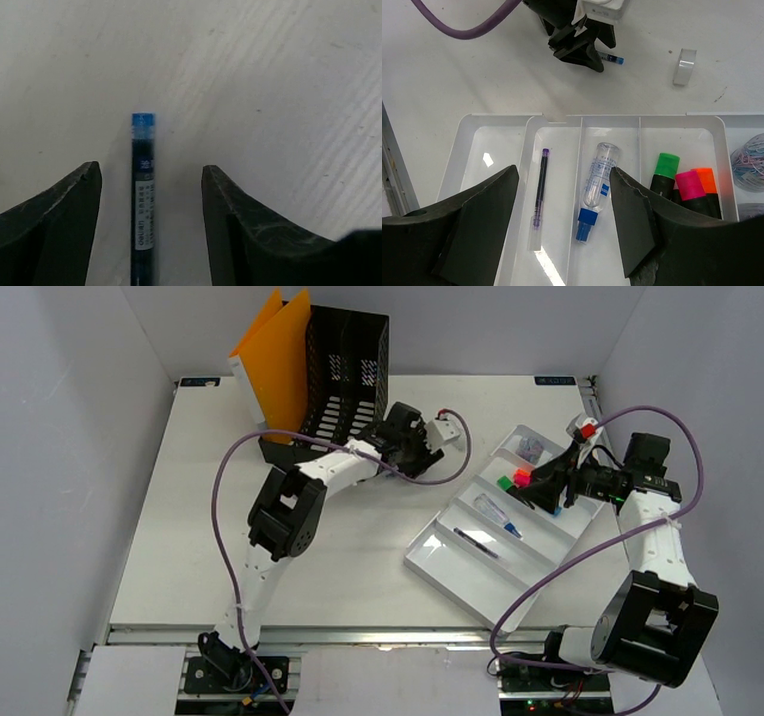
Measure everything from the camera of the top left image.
Could you tell me how far to the left or right the thin blue pen refill at (143, 214) is from the fingers (mm)? left 3
